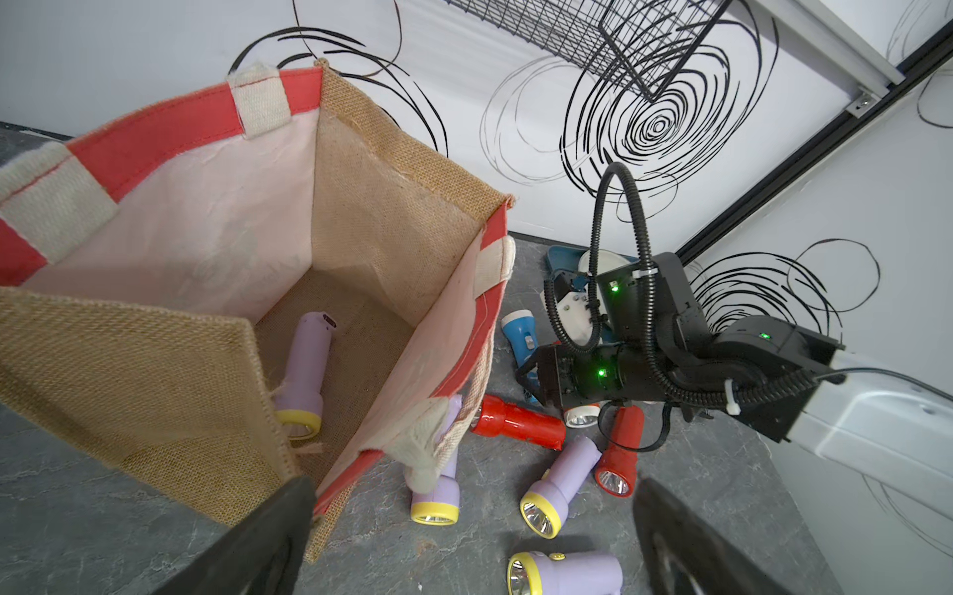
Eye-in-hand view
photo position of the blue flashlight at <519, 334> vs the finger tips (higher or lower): higher
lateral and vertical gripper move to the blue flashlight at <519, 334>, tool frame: 0.07 m right, then 0.17 m down
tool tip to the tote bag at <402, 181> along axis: 0.23 m
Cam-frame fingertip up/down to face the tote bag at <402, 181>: up
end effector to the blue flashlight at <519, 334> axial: 0.35 m
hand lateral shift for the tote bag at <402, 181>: 0.06 m left
